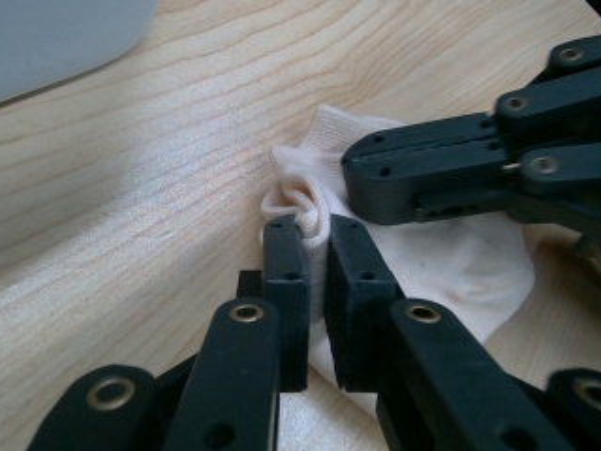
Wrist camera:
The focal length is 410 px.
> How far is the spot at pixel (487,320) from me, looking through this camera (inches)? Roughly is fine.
6 in, roughly.
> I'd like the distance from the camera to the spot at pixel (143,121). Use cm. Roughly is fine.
Depth: 12 cm.
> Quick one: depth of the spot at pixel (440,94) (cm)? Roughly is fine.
21 cm.
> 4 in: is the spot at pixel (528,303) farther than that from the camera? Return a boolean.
True
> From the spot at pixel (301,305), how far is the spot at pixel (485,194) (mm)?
Looks like 62 mm.
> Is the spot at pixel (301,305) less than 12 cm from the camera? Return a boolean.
True
